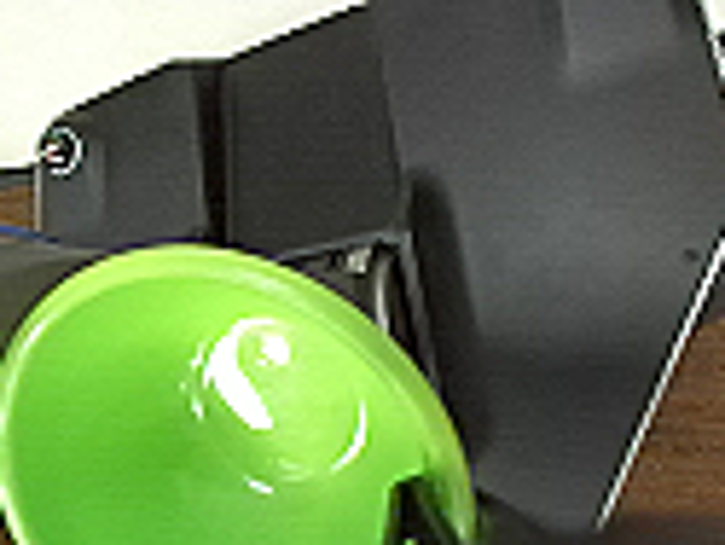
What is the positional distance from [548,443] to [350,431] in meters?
0.244

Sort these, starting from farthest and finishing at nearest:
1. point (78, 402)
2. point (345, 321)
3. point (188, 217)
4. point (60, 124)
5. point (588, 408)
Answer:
point (60, 124) > point (188, 217) > point (588, 408) > point (78, 402) > point (345, 321)

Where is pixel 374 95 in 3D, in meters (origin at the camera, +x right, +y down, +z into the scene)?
(0.010, -0.159, 0.470)

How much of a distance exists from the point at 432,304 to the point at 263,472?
238 millimetres

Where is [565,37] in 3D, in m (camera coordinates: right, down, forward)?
(0.149, -0.173, 0.387)

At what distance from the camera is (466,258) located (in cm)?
38.9

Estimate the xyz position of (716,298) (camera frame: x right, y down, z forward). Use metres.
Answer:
(0.234, 0.017, 0.348)

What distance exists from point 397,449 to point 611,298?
10.50 inches

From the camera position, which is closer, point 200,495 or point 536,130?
point 200,495

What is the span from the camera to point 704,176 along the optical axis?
34.4 cm

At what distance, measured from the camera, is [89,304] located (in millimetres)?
118

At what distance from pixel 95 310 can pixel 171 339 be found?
3.1 cm

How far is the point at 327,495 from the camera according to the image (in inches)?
6.36

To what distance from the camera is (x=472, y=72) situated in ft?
1.336

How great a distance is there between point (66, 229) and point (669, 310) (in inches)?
22.27

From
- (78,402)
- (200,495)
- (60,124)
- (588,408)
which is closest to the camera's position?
(78,402)

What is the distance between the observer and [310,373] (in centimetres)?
15.9

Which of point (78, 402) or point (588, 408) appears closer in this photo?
point (78, 402)

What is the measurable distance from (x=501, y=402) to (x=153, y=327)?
28.3 cm

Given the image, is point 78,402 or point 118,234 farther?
point 118,234

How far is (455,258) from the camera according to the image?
0.392 meters

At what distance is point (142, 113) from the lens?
538 mm

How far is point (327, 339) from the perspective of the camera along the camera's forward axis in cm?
14.9
